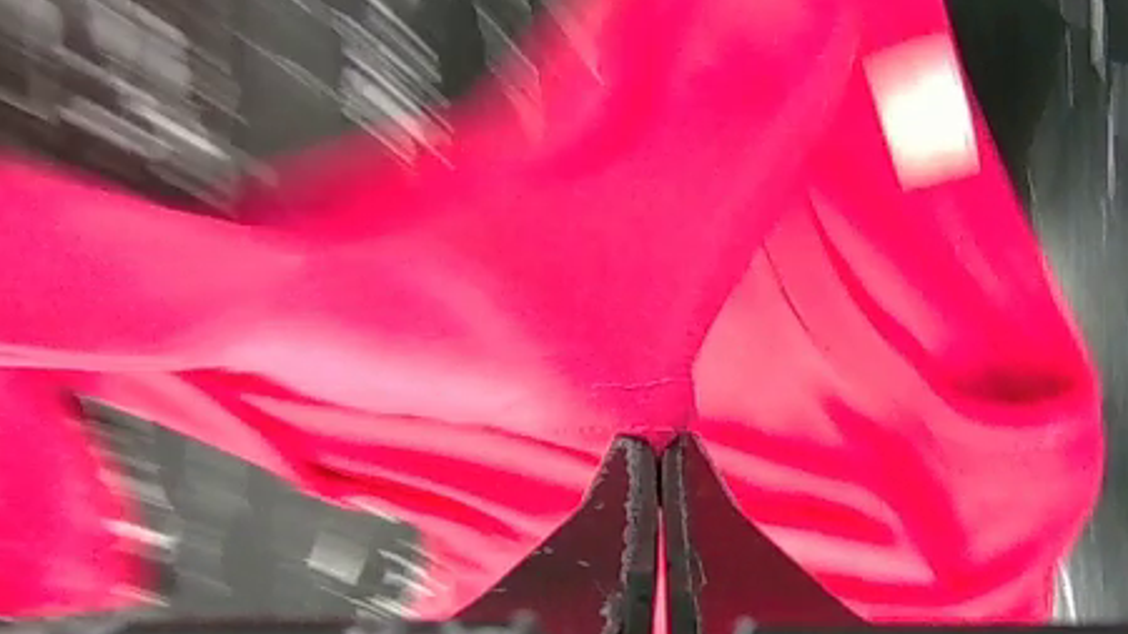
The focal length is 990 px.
Q: Camera stays still; the white label moves. Right or left to be horizontally centred?
A: Left
Q: Is the white label more than 4.1 centimeters wide from edge to edge?
A: No
Q: Which is it in the photo: is the white label up or down from the crimson cloth at 775,234?
A: Up
